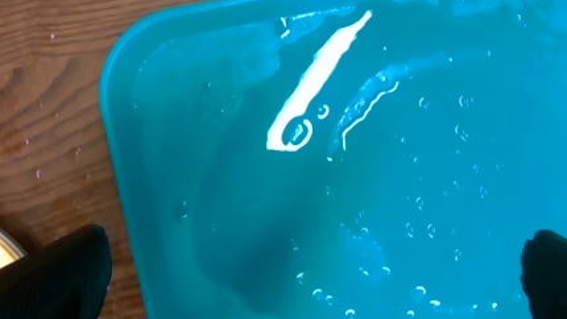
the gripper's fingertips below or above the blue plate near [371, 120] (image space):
below
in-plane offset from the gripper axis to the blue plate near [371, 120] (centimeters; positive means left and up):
(-3.4, -6.0)
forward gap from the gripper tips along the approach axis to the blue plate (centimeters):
16.7
